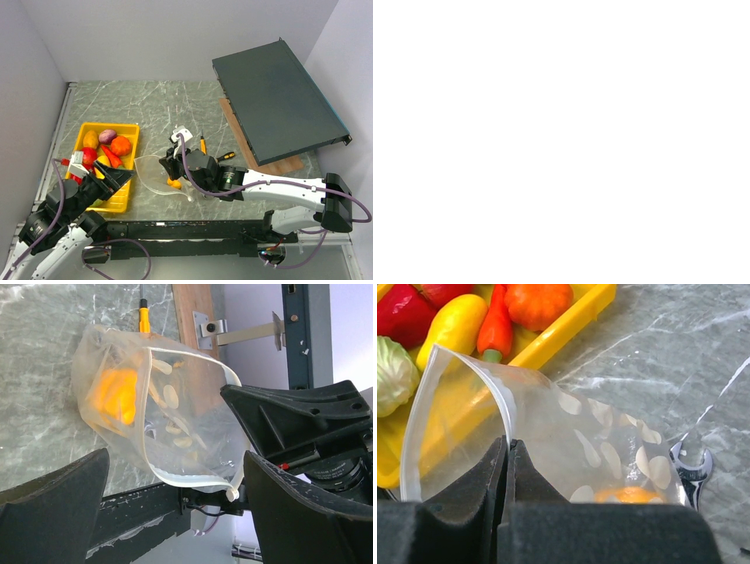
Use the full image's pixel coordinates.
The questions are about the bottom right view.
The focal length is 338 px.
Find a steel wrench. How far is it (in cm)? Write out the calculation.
Location: (692, 471)
Opposite edges: (681, 479), (714, 464)
Span in the image = √((714 − 681)² + (479 − 464)²) = 36 px
Real span ≈ 3.6 cm
Depth = focal length × real span / span in the image = 338 × 3.6 / 36 = 33.8 cm
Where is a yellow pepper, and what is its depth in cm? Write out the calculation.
Location: (455, 328)
Opposite edges: (431, 325), (475, 345)
Span in the image = √((475 − 431)² + (345 − 325)²) = 48 px
Real span ≈ 6.0 cm
Depth = focal length × real span / span in the image = 338 × 6.0 / 48 = 42.2 cm
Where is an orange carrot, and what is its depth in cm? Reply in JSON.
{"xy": [496, 328], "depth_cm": 41.1}
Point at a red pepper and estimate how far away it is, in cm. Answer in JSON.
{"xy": [402, 312], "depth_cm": 42.5}
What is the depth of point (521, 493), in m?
0.09
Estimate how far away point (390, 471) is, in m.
0.36
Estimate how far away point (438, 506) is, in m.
0.07
